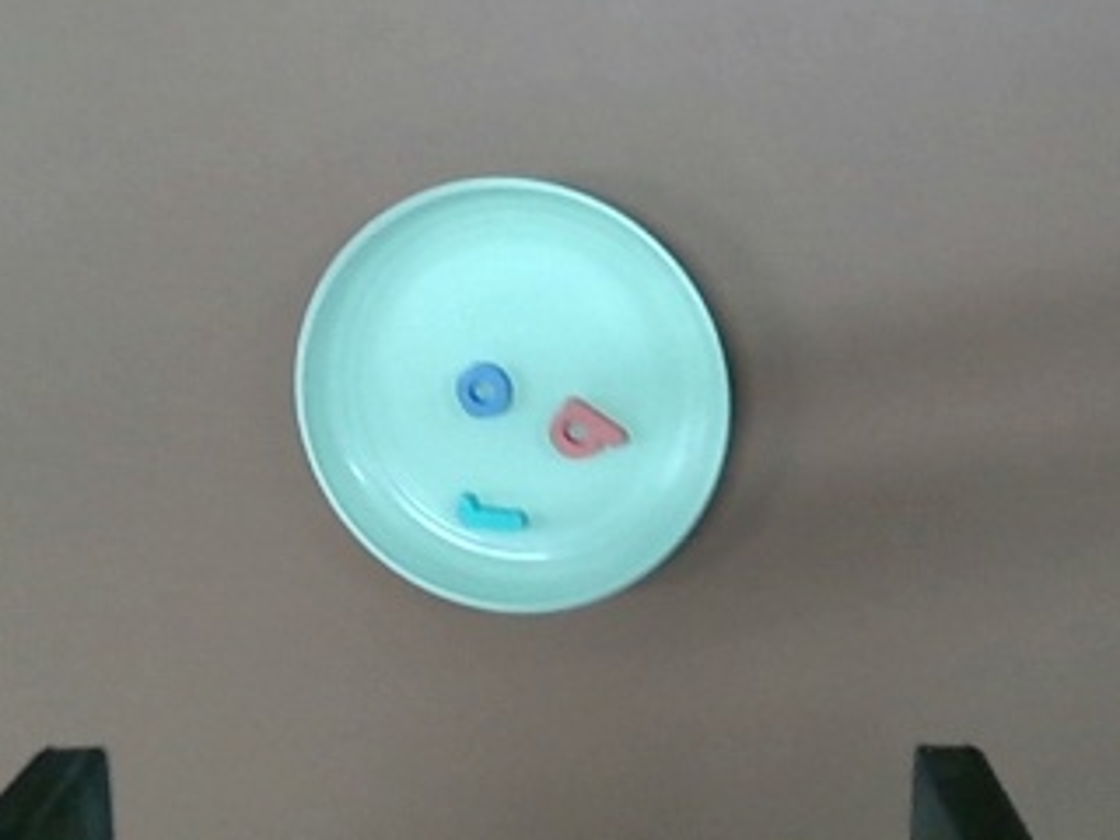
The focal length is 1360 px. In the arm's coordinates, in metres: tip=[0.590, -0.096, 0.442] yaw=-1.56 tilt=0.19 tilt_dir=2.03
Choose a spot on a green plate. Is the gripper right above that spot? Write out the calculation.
Green plate: pixel (628, 306)
Where the gripper would land: (756, 229)
Gap right in the image ≈ -0.057 m
Gap up in the image ≈ -0.034 m
Image right, in the arm's axes = (cos(yaw), sin(yaw)) = (cos(-1.56), sin(-1.56)) = (0.011, -1.000)
Image up, in the arm's axes = (-sin(yaw), cos(yaw)) = (1.000, 0.011)
Move = gap right × image right + gap up × image up = -0.057 × (0.011, -1.000) + (-0.034) × (1.000, 0.011) = (-0.035, 0.057) m
Target = tip + move = (0.590, -0.096) + (-0.035, 0.057) = (0.555, -0.039) m
Length of the move = √((-0.035)² + 0.057²) = 0.067 m
Lined up (within 0.02 m)? 0.067 ≥ 0.02, so no
